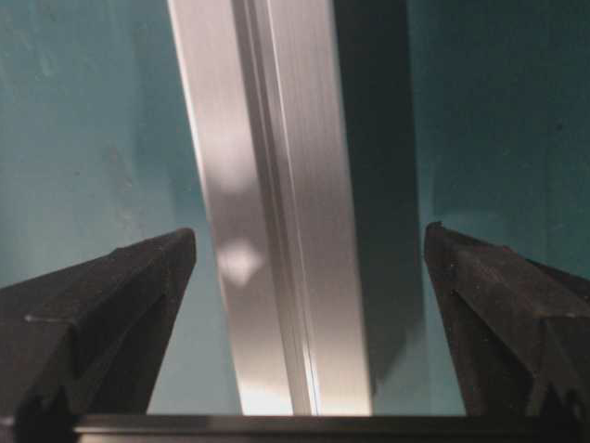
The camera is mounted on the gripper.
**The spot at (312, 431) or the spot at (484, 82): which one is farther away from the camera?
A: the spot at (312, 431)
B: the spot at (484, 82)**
B

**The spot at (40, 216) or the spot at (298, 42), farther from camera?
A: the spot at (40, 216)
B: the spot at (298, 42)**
A

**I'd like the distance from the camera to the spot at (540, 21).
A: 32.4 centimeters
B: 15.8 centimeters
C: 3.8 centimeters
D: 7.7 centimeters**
B

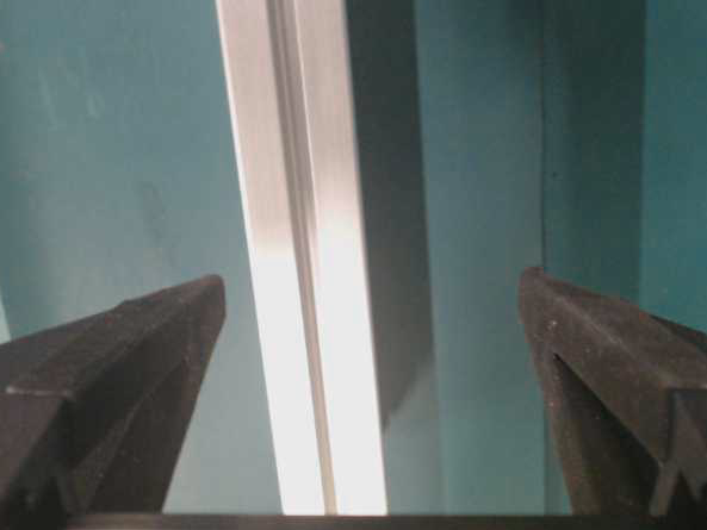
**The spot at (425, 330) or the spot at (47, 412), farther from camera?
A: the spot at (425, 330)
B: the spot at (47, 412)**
A

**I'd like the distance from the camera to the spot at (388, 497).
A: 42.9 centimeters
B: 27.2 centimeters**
B

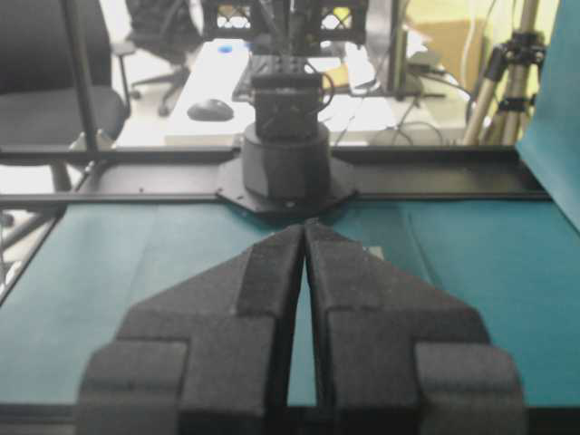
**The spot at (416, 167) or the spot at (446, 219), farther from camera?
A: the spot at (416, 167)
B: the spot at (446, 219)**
A

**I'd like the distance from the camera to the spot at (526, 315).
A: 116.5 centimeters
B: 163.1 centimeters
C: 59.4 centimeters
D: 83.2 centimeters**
C

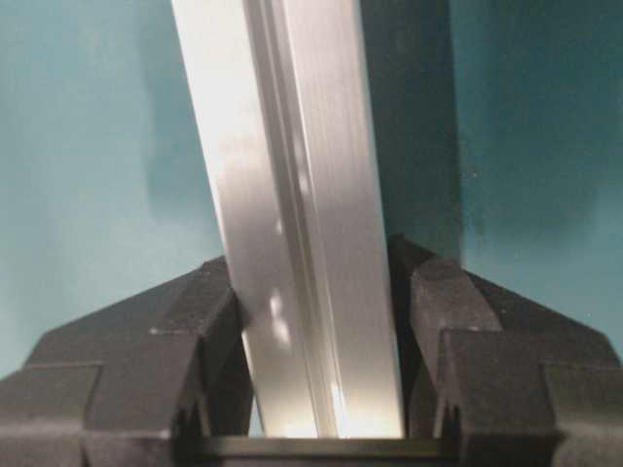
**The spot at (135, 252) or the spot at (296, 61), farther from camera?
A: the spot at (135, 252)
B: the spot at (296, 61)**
A

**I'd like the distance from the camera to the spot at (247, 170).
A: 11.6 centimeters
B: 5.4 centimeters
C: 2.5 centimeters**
A

